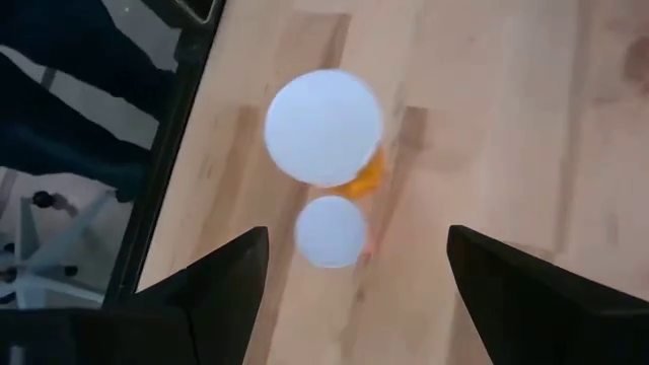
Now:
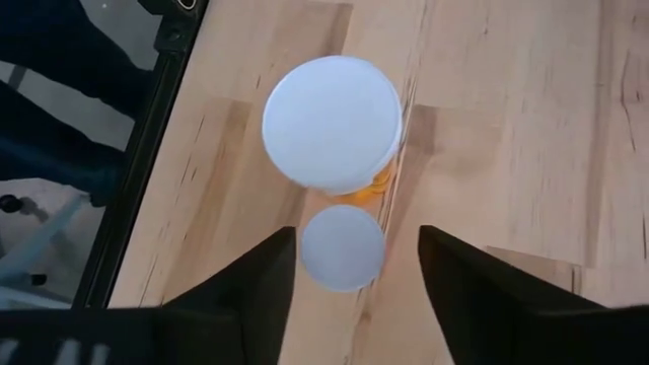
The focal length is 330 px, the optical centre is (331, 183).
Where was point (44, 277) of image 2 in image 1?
[75, 268]
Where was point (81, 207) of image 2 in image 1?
[108, 202]
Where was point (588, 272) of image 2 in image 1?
[559, 254]
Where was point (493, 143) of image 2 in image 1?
[477, 140]
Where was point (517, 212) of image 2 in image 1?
[497, 203]
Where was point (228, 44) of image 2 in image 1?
[240, 53]
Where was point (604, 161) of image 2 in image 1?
[578, 156]
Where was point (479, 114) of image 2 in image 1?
[464, 114]
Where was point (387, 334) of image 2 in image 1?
[379, 311]
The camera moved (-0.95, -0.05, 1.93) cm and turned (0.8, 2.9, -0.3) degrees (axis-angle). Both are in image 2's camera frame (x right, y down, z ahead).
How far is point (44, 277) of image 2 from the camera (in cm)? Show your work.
Same point in image 1: (75, 268)
Lens distortion: small
With the camera's turn undone = (75, 268) rotated by (-0.8, -2.9, 0.3) degrees = (46, 275)
Parallax in x = 46 - 44 = 2 px, too small to triangulate
Depth: about 112.9 cm
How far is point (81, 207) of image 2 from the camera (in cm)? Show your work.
Same point in image 1: (108, 202)
Lens distortion: small
With the camera's turn undone = (108, 202) rotated by (-0.8, -2.9, 0.3) degrees = (82, 206)
Parallax in x = 82 - 81 = 1 px, too small to triangulate
Depth: about 116.4 cm
